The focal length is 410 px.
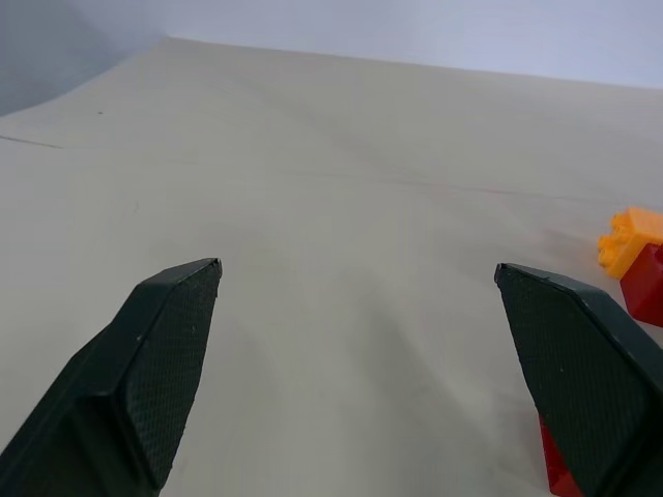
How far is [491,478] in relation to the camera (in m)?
0.117

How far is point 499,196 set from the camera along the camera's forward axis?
263mm

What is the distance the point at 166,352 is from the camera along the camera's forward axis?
6.9 cm

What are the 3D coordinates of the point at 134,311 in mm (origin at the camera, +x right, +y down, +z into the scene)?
(-33, 10, 68)

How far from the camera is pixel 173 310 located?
0.072m

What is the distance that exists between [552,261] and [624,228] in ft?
0.120

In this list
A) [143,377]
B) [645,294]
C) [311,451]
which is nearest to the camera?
[143,377]

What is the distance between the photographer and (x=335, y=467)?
0.112 metres

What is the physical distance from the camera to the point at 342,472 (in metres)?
0.112

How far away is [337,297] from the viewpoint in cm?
16.8

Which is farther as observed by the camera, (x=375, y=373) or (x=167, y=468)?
(x=375, y=373)

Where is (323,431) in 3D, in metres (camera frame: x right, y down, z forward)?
(-0.002, 0.054, 0.121)

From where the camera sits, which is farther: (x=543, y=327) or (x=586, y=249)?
(x=586, y=249)

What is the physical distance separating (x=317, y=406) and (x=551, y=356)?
0.075 metres

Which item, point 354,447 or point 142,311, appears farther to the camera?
point 354,447

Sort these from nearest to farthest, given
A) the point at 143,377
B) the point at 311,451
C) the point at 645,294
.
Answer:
the point at 143,377 → the point at 311,451 → the point at 645,294

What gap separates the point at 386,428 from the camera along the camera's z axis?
12.7 centimetres

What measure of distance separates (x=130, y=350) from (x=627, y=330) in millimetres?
77

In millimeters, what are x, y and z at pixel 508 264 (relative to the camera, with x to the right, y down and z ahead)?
(42, 3, 98)

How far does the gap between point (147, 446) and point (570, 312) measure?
0.245ft

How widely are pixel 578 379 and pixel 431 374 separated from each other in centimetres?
7.9

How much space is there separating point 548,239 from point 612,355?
18.4 centimetres

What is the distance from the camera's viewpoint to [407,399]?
136 millimetres
